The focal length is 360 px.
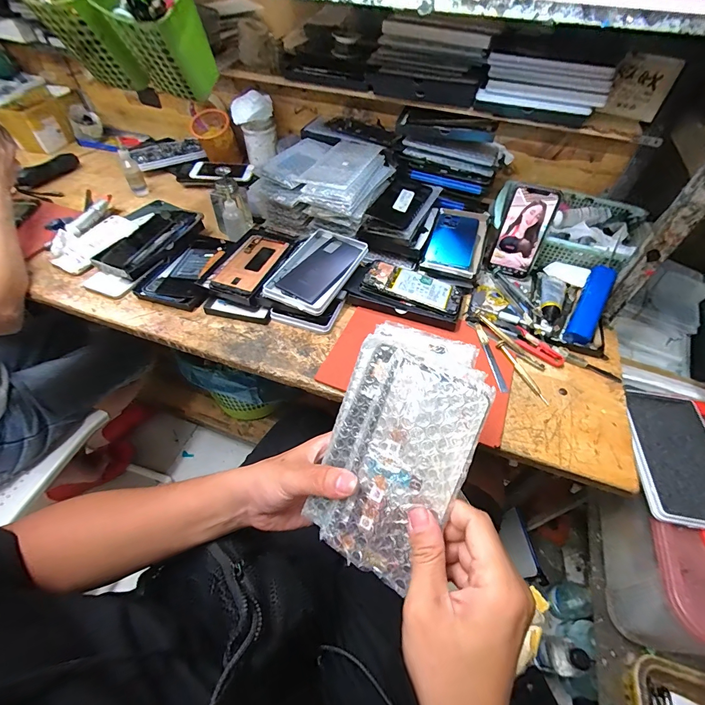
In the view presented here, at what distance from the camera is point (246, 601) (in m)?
0.310

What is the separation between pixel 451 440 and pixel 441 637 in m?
0.115

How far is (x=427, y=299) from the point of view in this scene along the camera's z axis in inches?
22.77

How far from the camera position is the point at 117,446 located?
1.081m

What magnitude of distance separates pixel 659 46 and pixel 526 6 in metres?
0.300

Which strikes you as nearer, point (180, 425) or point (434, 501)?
point (434, 501)

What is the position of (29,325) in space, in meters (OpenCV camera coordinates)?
(-0.774, -0.064, 0.857)

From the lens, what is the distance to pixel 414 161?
27.23 inches

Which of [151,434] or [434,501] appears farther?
[151,434]

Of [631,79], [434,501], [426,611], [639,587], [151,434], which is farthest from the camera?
[151,434]

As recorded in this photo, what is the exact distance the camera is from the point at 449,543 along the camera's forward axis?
0.273 m

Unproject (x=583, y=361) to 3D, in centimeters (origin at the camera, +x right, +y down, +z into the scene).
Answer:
(34.2, 1.4, 52.9)

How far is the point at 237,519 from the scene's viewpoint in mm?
334

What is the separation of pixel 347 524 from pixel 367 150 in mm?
635

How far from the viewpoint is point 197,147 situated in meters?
0.837

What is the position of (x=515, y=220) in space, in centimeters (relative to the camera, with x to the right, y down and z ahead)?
(27.4, -22.2, 60.1)

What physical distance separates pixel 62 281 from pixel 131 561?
474mm

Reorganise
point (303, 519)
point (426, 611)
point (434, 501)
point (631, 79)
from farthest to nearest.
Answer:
1. point (631, 79)
2. point (303, 519)
3. point (434, 501)
4. point (426, 611)

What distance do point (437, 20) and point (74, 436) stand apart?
0.964 metres

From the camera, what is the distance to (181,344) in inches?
20.74

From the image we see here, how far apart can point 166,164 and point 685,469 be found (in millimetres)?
1085

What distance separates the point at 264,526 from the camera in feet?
1.097

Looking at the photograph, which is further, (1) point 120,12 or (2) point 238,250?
(2) point 238,250
